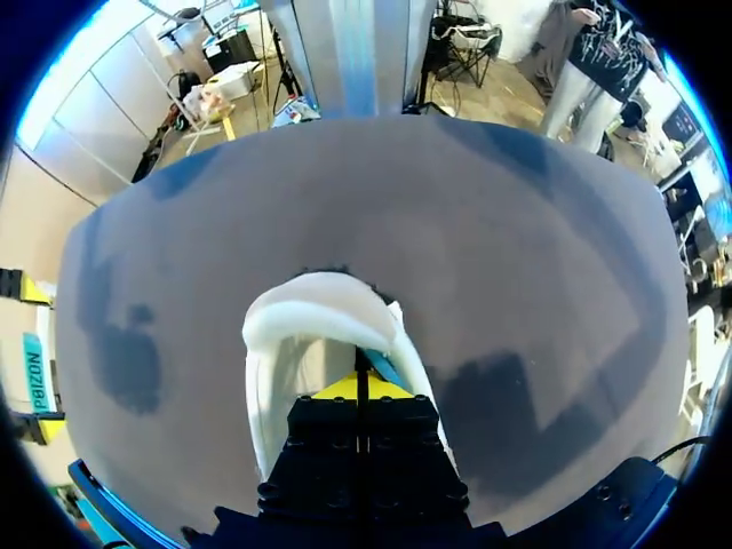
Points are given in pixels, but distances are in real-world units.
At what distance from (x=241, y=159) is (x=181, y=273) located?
148 millimetres

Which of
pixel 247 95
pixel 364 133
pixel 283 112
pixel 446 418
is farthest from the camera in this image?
pixel 247 95

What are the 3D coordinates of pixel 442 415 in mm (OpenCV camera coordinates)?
(62, 108, 163)

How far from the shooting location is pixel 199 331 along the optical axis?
0.618 feet

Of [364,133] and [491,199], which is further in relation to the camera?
[364,133]

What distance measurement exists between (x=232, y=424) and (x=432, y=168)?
310 millimetres

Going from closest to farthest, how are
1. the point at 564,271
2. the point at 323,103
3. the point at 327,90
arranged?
the point at 564,271
the point at 327,90
the point at 323,103

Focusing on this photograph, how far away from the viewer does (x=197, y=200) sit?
225 mm

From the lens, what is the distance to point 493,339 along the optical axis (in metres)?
0.175

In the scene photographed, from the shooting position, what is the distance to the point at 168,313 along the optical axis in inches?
7.64

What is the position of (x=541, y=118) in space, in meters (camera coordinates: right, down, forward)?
(1.448, -1.320, 1.230)

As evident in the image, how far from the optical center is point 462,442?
155 mm

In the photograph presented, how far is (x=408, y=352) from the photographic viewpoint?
115 mm

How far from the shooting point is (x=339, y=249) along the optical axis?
0.200 m

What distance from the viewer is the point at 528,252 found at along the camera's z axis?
0.191 m

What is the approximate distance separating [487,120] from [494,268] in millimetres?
1626

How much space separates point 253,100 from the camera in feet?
4.570

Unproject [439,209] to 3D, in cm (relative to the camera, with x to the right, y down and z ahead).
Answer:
(6.8, -6.3, 20.5)

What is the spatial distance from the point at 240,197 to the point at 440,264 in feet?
0.685

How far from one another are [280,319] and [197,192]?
24.0cm

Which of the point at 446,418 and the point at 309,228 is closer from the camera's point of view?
the point at 446,418

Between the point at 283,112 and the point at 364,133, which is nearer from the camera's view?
the point at 364,133

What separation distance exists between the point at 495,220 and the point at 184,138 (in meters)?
2.275
